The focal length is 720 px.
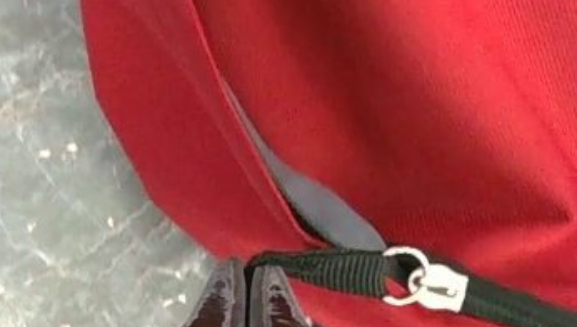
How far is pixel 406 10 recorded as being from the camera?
194mm

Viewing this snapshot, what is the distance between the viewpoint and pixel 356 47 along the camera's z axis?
0.666 ft

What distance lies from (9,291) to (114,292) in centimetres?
4.0

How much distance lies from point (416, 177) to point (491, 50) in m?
0.04

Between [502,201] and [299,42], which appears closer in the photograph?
[502,201]

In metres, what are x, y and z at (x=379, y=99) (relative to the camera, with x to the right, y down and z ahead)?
(0.025, -0.018, 0.201)

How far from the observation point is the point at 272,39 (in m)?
0.22

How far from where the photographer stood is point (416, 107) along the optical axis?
0.20 meters

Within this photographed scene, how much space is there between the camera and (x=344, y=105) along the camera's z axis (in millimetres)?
208

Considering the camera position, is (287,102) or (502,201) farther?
(287,102)

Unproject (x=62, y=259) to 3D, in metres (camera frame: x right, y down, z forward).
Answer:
(-0.089, 0.038, 0.279)

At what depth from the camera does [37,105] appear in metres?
0.28

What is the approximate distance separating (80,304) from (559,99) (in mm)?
191

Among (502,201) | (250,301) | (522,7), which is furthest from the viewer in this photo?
(522,7)

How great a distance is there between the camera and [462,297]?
0.15 m

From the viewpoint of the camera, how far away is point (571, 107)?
20.0cm

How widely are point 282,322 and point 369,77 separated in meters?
0.11

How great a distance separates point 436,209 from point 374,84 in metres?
0.04

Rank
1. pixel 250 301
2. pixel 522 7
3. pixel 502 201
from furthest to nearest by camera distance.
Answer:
pixel 522 7 → pixel 502 201 → pixel 250 301

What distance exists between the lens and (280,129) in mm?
217

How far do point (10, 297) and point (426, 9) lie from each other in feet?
0.62

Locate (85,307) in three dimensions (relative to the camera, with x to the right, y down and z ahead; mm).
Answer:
(-81, 57, 282)
